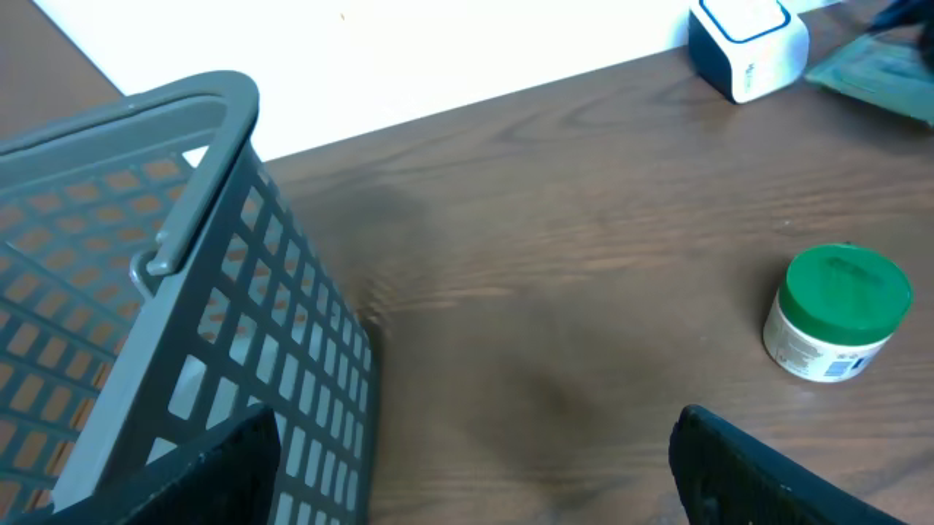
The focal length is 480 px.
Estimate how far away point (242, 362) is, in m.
0.260
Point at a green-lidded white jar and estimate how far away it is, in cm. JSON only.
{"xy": [841, 304], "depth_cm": 29.4}
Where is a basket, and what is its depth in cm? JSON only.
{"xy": [177, 315], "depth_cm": 18.2}
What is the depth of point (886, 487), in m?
0.300
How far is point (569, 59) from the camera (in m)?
0.660
